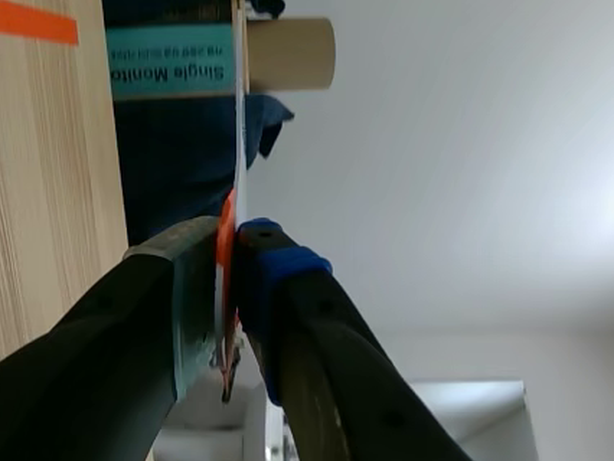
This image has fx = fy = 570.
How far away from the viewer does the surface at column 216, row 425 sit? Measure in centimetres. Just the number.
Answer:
262.3
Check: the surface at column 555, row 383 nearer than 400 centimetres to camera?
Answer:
yes
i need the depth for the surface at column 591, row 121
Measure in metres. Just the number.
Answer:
1.422
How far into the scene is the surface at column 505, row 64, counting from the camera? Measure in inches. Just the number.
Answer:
49.7
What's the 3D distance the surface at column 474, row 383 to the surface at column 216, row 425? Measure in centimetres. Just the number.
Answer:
120.9
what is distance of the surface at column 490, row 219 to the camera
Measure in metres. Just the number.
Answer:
1.824
